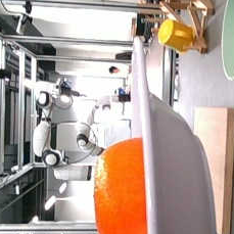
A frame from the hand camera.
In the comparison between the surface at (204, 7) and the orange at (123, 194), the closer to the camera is the orange at (123, 194).
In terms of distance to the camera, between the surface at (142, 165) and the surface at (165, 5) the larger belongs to the surface at (165, 5).
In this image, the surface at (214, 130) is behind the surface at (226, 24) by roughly 19.9 cm.
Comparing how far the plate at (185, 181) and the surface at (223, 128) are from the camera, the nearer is the plate at (185, 181).
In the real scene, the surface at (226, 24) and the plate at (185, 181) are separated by 45.6 cm, point to point.
